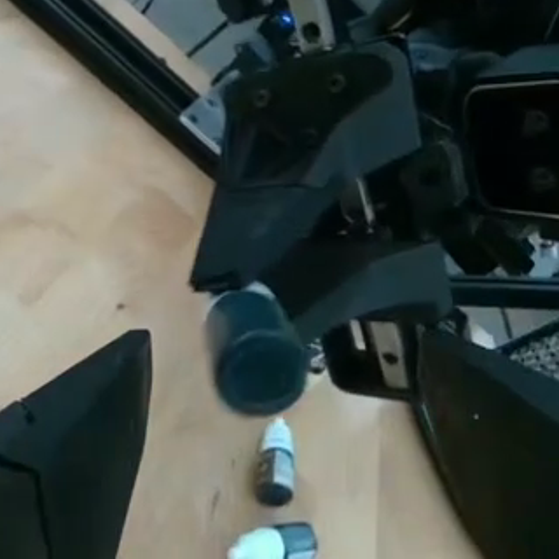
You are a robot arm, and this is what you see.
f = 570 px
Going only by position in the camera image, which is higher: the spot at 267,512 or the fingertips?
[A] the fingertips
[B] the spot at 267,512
[A] the fingertips
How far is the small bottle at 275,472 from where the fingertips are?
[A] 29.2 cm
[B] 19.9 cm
[B] 19.9 cm
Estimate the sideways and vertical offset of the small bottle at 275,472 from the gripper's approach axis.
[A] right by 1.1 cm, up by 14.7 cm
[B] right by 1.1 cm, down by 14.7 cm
[B] right by 1.1 cm, down by 14.7 cm
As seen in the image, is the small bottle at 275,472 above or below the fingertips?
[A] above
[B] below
[B] below
